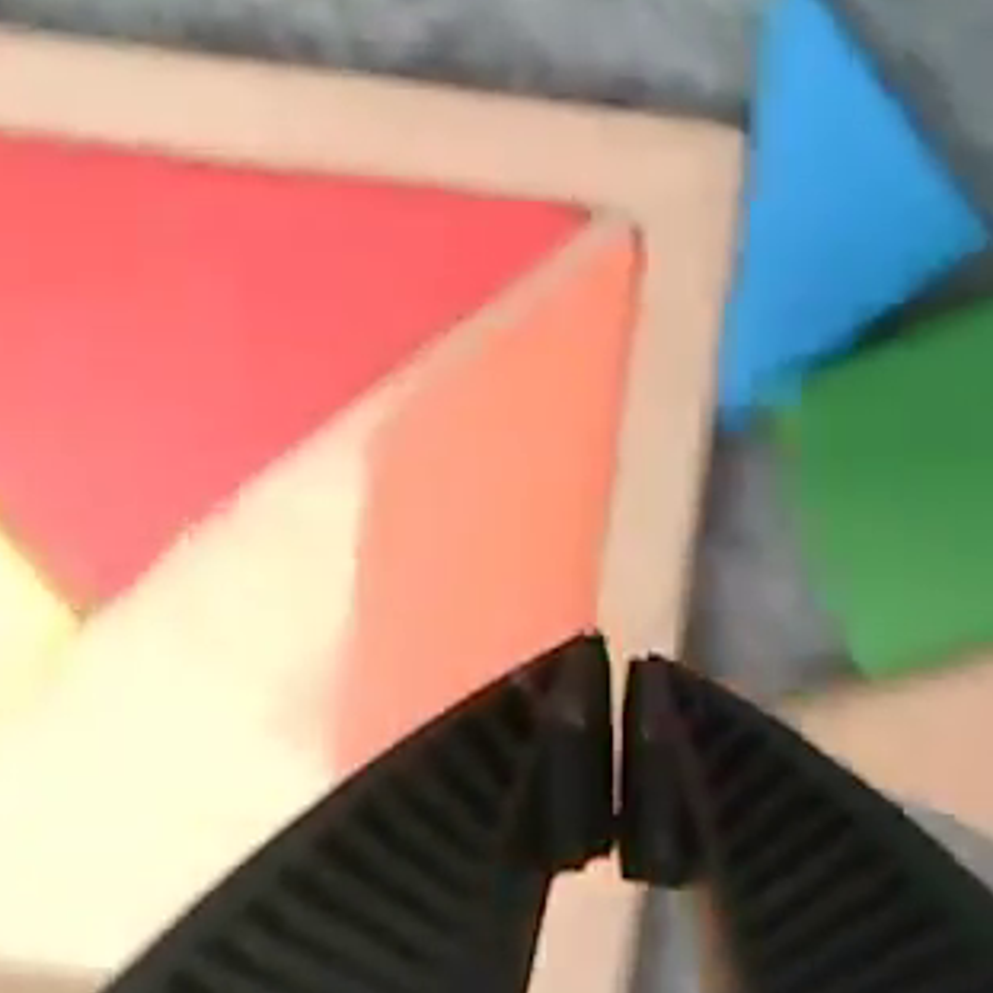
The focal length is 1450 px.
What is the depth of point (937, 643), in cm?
16.1
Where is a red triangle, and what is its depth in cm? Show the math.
Position in the image: (122, 327)
Edges: (74, 605), (133, 152)
Apparent size = √((133 − 74)² + (605 − 152)²) = 457 px
Real size ≈ 5.0 cm
Depth = focal length × real size / apparent size = 1450 × 5.0 / 457 = 15.9 cm
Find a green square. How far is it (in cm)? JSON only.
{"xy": [969, 474], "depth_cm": 15.7}
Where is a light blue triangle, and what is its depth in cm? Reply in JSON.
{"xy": [838, 202], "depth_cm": 15.0}
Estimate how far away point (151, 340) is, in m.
0.152
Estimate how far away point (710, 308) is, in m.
0.152
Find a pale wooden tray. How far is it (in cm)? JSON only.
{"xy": [684, 301], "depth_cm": 15.2}
